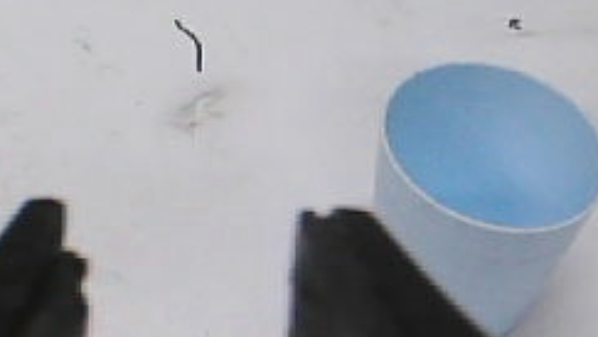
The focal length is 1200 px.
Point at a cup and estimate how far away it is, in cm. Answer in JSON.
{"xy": [490, 173], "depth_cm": 45.1}
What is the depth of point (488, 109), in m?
0.437
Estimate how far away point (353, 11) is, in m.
0.573
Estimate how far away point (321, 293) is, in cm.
10.9
